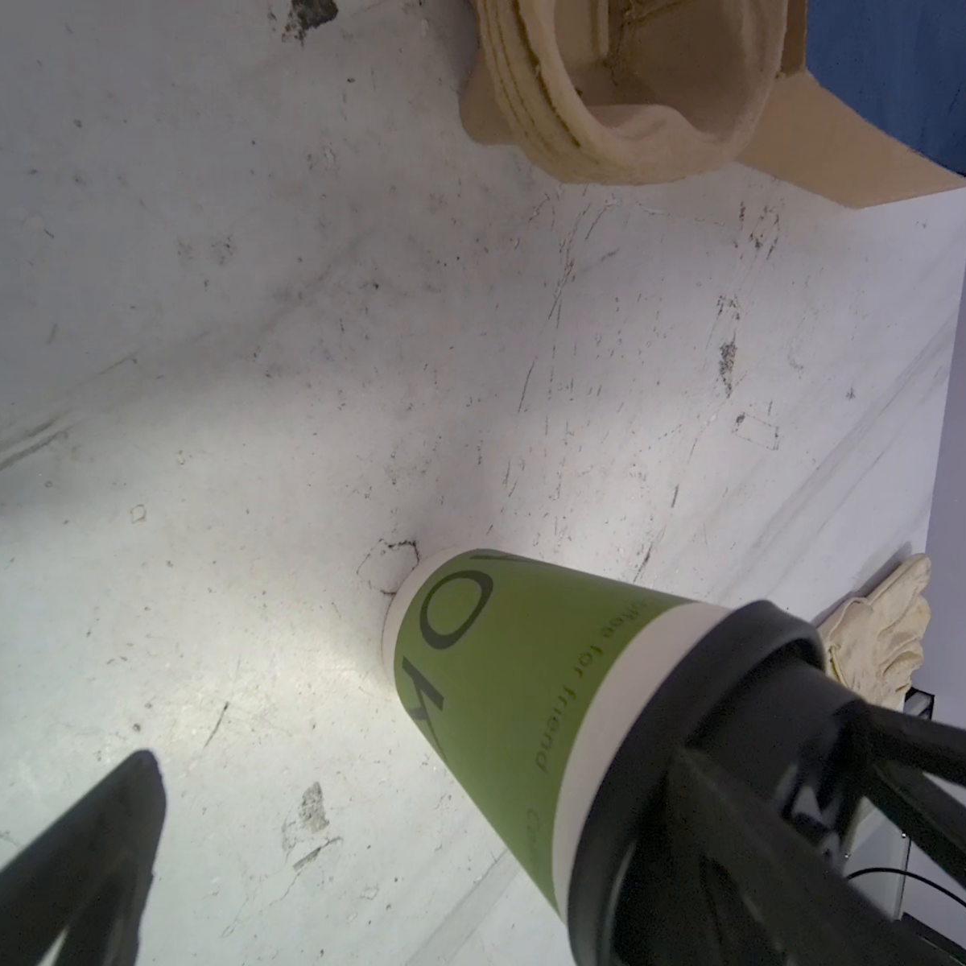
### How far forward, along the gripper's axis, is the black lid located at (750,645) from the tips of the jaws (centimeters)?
2.3 centimeters or so.

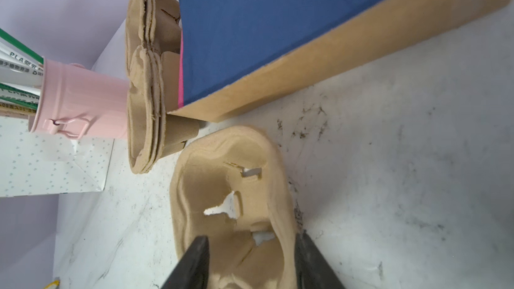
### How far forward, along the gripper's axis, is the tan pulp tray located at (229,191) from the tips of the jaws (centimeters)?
7.8 centimeters or so.

